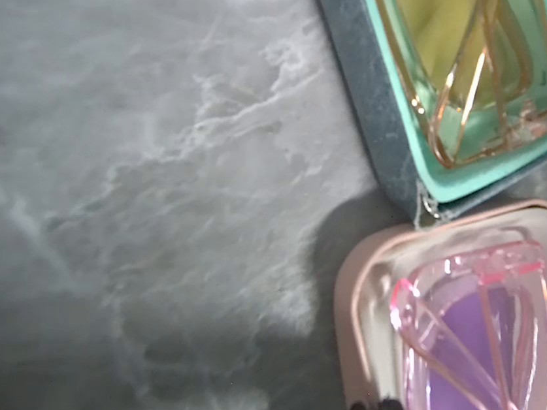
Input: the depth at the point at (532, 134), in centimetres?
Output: 9.7
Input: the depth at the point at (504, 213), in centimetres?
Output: 10.0
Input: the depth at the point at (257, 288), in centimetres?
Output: 10.2
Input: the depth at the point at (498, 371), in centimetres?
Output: 10.3
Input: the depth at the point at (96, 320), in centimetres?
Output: 9.7
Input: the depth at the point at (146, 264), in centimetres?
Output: 9.8
